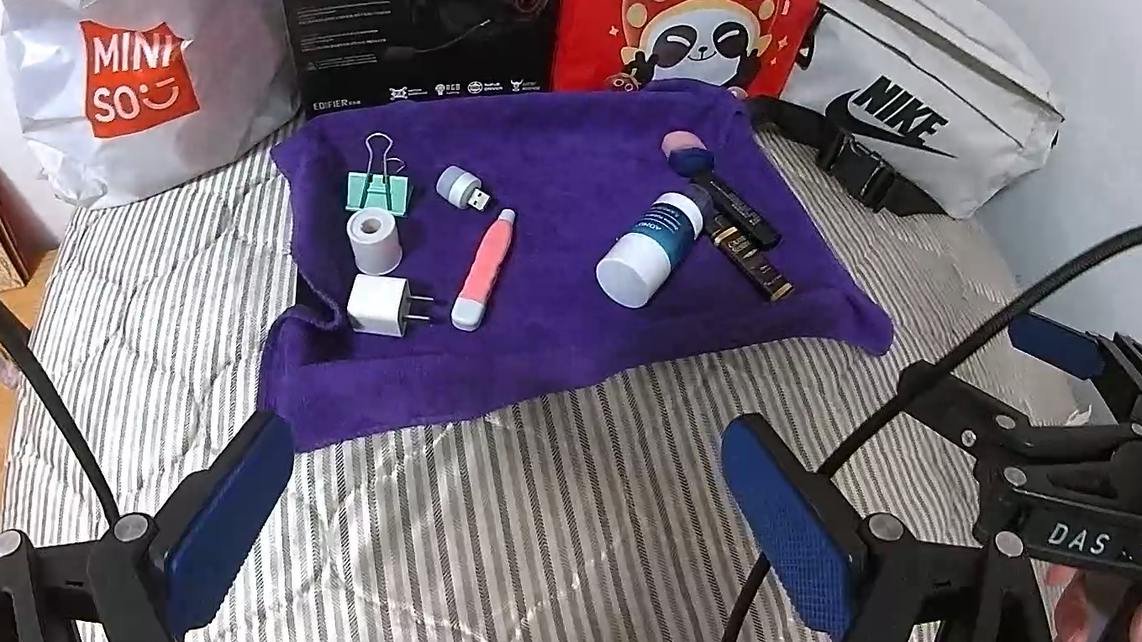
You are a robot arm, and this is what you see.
An arrow drawn on the photo from the green binder clip to the blue-and-white Vaseline tube points which way horizontally, left or right?
Right
Which would survive longer if the image were gradually cropped from the left: the green binder clip or the blue-and-white Vaseline tube?
The blue-and-white Vaseline tube
